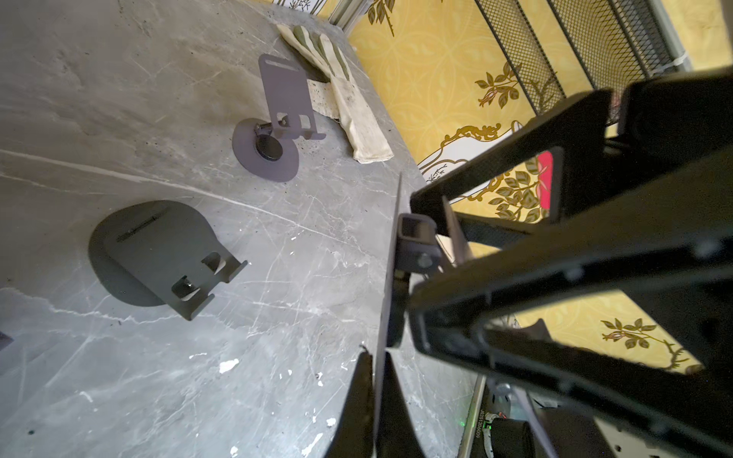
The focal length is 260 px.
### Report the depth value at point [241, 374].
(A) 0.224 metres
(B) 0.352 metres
(A) 0.224 metres

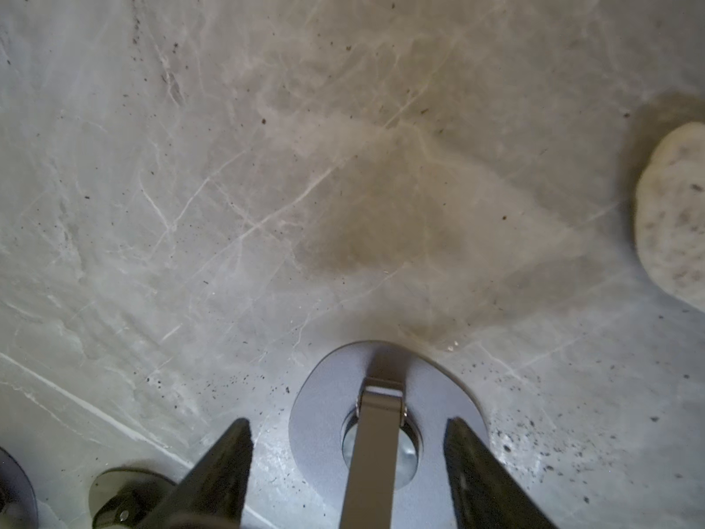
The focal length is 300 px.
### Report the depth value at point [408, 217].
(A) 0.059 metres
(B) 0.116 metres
(B) 0.116 metres

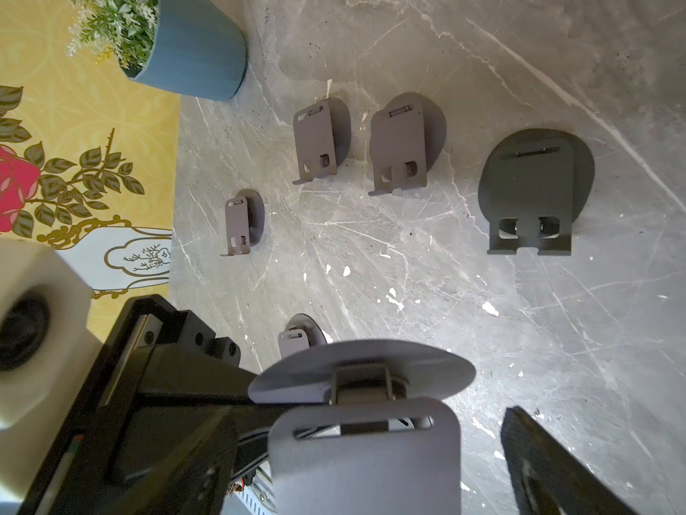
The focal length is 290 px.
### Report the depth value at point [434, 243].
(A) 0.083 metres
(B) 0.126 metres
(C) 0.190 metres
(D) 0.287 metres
(D) 0.287 metres

